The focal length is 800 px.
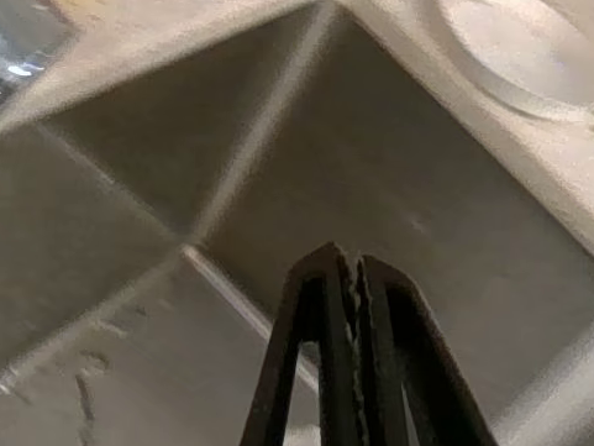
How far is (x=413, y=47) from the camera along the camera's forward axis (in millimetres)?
415

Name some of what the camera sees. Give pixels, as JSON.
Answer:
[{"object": "sink", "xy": [347, 147]}]

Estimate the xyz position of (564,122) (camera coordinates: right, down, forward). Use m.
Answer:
(0.140, -0.051, 0.431)

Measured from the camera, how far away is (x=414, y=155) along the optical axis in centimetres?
44.1

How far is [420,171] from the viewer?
444 mm

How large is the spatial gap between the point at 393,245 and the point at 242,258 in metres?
0.12

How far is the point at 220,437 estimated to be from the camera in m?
0.49

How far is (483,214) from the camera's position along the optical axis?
0.43 metres

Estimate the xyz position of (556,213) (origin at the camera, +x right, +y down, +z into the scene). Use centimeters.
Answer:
(13.0, -0.4, 41.1)

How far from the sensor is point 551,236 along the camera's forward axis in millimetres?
420

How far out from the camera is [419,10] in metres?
0.43

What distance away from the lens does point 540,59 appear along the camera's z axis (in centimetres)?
45.4
